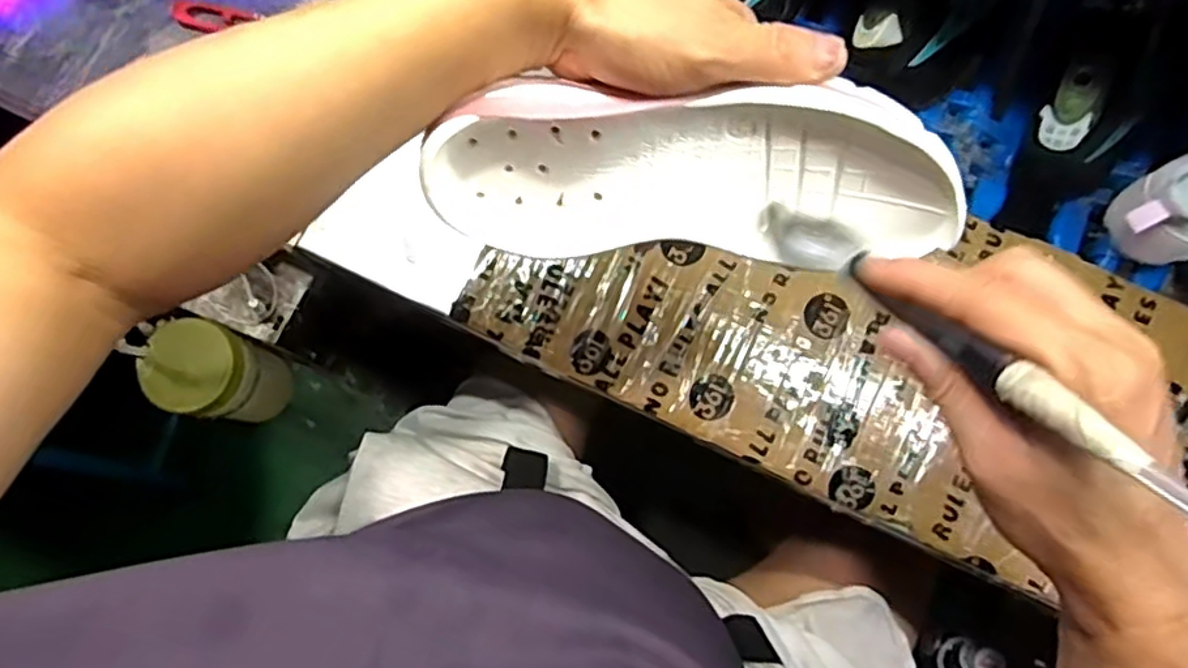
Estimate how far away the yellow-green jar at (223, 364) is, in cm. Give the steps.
Opposite edges: (136, 359), (292, 385)
Physical span ≈ 13.2 cm
Span in the image = √((292 − 136)² + (385 − 359)²) = 158 px
Focal length ≈ 750 px
Distance = focal length × physical span / span in the image = 750 × 13.2 / 158 = 62.7 cm
